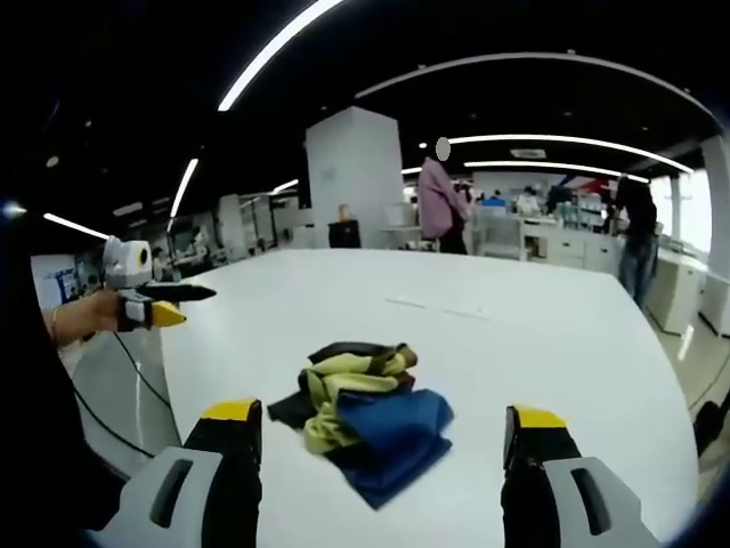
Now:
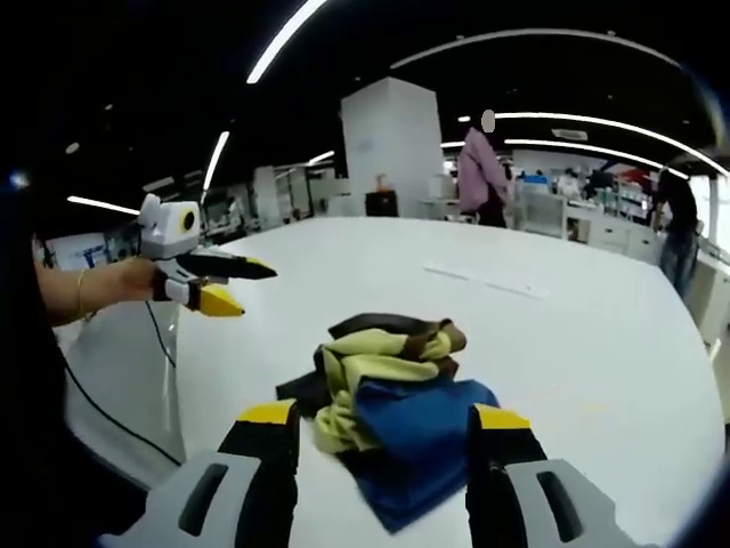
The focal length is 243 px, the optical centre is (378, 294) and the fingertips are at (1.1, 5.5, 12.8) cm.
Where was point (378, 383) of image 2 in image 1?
[353, 393]
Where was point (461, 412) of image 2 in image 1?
[420, 411]
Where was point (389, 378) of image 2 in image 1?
[360, 390]
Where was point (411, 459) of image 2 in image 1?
[383, 450]
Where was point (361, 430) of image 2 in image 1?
[342, 430]
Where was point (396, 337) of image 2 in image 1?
[362, 359]
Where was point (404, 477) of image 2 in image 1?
[379, 465]
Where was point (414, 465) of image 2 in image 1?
[385, 454]
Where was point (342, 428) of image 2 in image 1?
[328, 431]
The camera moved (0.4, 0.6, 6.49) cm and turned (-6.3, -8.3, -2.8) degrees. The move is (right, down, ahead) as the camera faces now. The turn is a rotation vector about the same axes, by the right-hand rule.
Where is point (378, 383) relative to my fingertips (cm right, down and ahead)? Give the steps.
In image 1: (353, 393)
Lens distortion: too large to triangulate
Depth ~ 17.9 cm
Right of the camera ~ 0.0 cm
Down from the camera ~ 6.9 cm
From the fingertips = (right, down, depth) - fingertips = (0.0, 6.9, 17.9) - (1.1, 5.5, 12.8) = (-1.1, 1.4, 5.1) cm
Between the fingers? no
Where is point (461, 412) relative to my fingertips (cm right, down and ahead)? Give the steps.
In image 1: (420, 411)
Lens distortion: large, but it mostly cancels out here
Corrected for the turn = (420, 411) rotated by (6.3, 8.3, 2.8) degrees = (449, 386)
Shift in y = 386 - 412 = -26 px
Pixels from centre = 386 - 294 = 92 px
Depth = (focal length * move down - pixels from centre * move ahead) / shift = (243 * 0.6 - 92 * 6.49) / (-26) = (145.8 - 597.08) / (-26) = -451.28 / (-26) = 17.4 cm
Right of the camera ~ 6.7 cm
Down from the camera ~ 9.7 cm
From the fingertips = (right, down, depth) - fingertips = (6.7, 9.7, 17.4) - (1.1, 5.5, 12.8) = (5.6, 4.2, 4.6) cm
Between the fingers? no
